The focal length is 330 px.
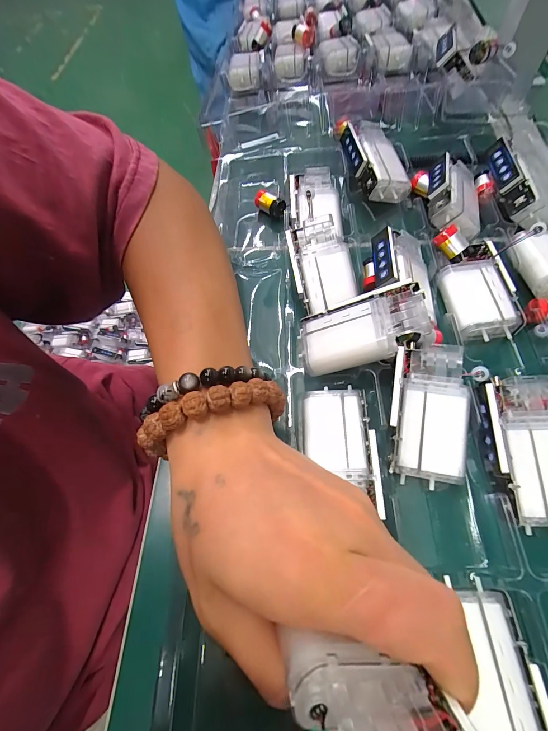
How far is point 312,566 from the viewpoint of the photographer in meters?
0.099

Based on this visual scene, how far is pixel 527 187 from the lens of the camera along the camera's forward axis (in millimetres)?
248

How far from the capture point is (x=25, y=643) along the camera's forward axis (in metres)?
0.233

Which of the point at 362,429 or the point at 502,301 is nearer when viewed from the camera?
the point at 362,429

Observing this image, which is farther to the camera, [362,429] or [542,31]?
[542,31]

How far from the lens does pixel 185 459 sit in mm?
146

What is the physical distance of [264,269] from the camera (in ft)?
0.939

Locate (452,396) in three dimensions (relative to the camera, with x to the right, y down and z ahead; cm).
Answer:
(10.3, 1.8, 18.9)

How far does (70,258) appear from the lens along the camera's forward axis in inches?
7.82

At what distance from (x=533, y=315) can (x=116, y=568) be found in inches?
15.95

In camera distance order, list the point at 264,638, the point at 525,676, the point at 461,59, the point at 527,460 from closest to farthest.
the point at 264,638, the point at 525,676, the point at 527,460, the point at 461,59

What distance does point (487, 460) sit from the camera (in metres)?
0.192

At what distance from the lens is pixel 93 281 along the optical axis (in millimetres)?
220

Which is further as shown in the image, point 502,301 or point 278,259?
point 278,259

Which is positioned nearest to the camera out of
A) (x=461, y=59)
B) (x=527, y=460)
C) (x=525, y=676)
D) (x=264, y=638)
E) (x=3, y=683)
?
(x=264, y=638)

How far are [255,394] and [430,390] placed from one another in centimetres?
10.5

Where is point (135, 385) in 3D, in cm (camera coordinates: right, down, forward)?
(-16.7, 2.5, 39.3)

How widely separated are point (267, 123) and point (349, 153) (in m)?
0.098

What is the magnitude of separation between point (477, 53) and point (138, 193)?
0.320 metres

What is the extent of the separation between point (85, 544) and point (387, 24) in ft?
2.165

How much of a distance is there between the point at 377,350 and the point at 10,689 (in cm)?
33.0

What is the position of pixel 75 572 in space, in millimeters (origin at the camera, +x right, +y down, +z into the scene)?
(-164, 171, 271)

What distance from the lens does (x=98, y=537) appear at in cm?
29.0
